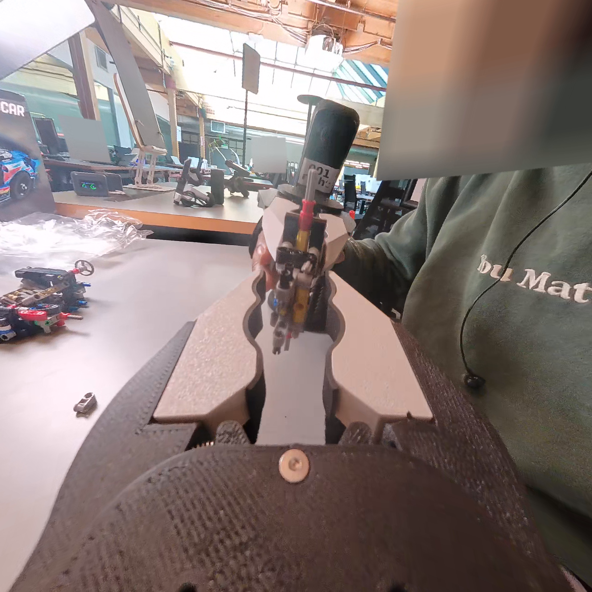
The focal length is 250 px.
Tell me if point <583, 410> is nearer to the camera than 0.25 m.
=> yes
What's the distance from my viewpoint to the partly built car chassis at <41, 298>?
=> 0.282 m
Camera distance of the green sweatshirt at <512, 288>?
=> 0.192 m
Any idea how far the partly built car chassis at <41, 298> is from the green sweatshirt at <512, 288>?
=> 0.464 m
